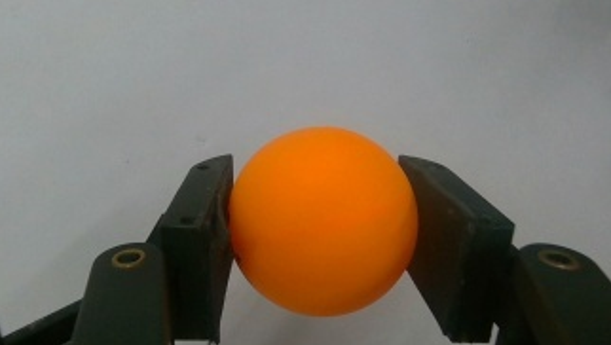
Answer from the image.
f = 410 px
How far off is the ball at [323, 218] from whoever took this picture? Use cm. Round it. Roughly 8 cm from the viewpoint.
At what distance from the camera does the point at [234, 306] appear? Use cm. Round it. Close to 14 cm.
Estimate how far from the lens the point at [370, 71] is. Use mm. 195 mm.
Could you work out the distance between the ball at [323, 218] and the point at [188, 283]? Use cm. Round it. It's about 3 cm.
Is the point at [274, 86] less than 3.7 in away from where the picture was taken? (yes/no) No
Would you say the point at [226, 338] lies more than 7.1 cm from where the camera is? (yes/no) Yes
